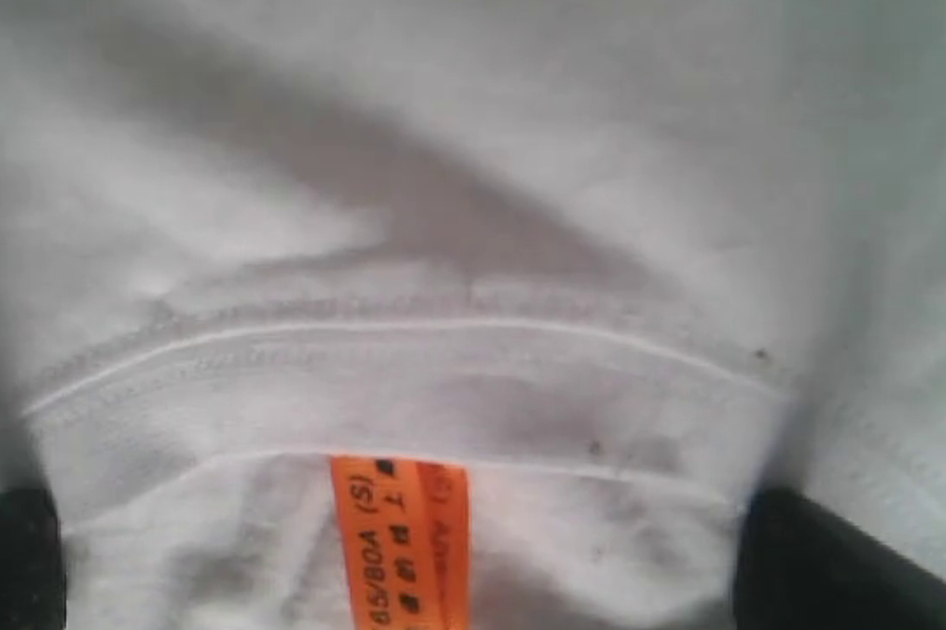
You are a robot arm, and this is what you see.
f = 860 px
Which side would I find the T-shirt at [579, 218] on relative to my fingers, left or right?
right
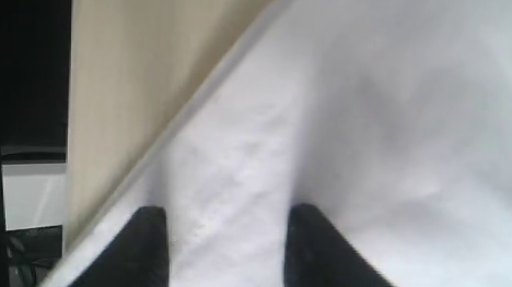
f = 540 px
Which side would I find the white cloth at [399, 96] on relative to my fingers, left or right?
right
